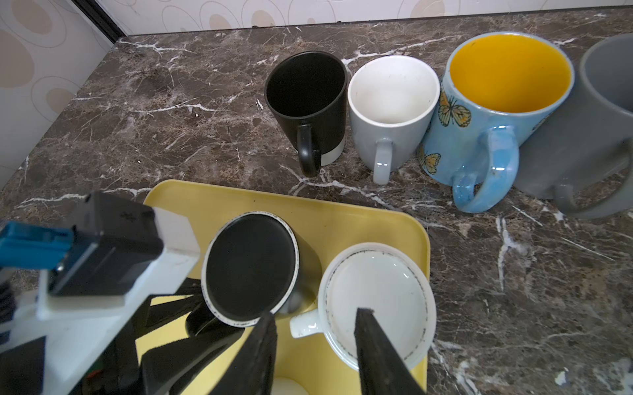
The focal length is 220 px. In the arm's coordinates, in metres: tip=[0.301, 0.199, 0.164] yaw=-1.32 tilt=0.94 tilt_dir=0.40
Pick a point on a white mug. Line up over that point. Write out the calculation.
White mug: pixel (377, 293)
Where the gripper would land: (334, 317)
Gap right in the picture: about 0.030 m
Gap up in the picture: about 0.014 m
Picture right, in the arm's axes = (cos(yaw), sin(yaw)) = (cos(-1.32), sin(-1.32)) = (0.248, -0.969)
Picture up, in the arm's axes = (-sin(yaw), cos(yaw)) = (0.969, 0.248)
Move = gap right * picture right + gap up * picture up = 0.030 * (0.248, -0.969) + 0.014 * (0.969, 0.248) = (0.021, -0.026) m
New position = tip + move = (0.301, 0.199) + (0.021, -0.026) = (0.322, 0.173) m
Length of the move = sqrt(0.021^2 + (-0.026)^2) = 0.033 m
Lined up before the move (within 0.02 m)? 0.033 >= 0.02, so no
